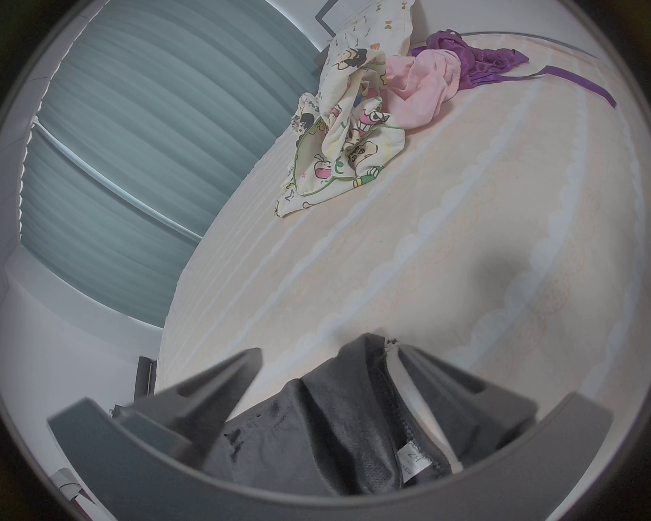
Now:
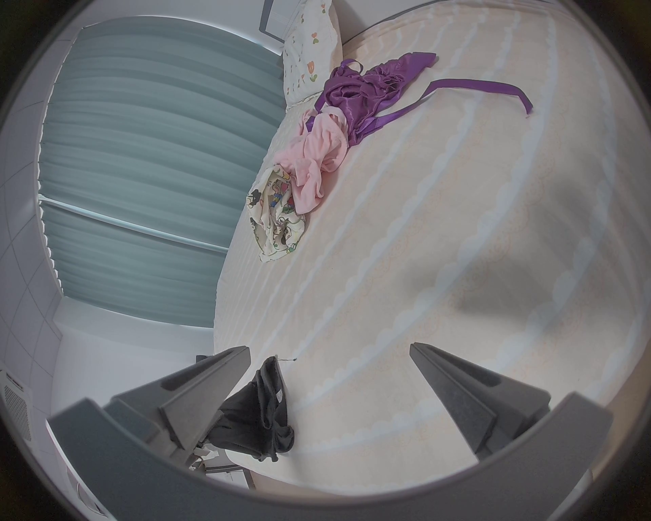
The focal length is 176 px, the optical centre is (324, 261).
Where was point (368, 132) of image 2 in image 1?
[483, 82]
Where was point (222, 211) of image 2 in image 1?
[209, 193]
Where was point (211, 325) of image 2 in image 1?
[161, 323]
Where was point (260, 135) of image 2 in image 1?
[274, 122]
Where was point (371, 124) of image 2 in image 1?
[487, 77]
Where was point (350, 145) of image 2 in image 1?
[461, 86]
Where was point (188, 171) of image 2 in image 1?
[186, 136]
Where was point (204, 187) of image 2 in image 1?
[198, 160]
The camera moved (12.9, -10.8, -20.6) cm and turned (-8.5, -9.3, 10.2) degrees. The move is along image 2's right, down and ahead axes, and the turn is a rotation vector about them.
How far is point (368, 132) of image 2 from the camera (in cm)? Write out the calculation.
Same point in image 1: (483, 82)
Lens distortion: too large to triangulate
Depth ≈ 25.1 cm
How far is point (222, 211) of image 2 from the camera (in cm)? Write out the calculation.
Same point in image 1: (209, 193)
Lens distortion: too large to triangulate
Depth ≈ 146.4 cm
